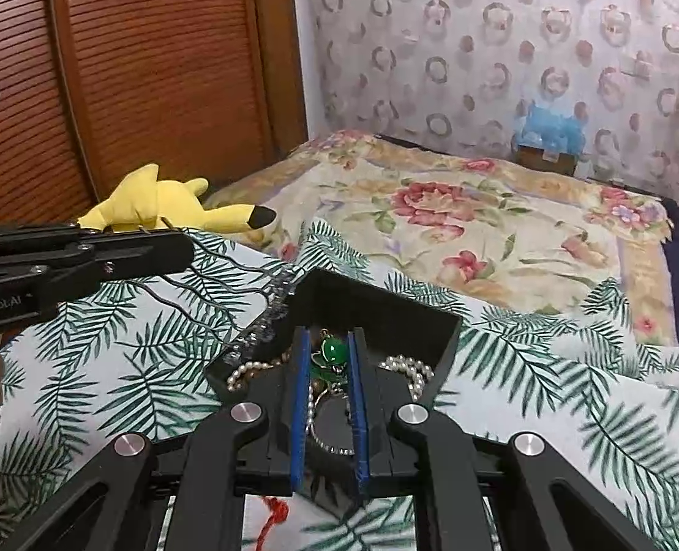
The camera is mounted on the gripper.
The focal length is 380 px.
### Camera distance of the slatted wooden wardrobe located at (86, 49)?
Looks like 665 mm.

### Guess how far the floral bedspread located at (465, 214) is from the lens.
It's roughly 1015 mm from the lens.

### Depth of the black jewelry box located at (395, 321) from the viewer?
Somewhere near 282 mm.

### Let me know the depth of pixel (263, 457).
About 72 mm.

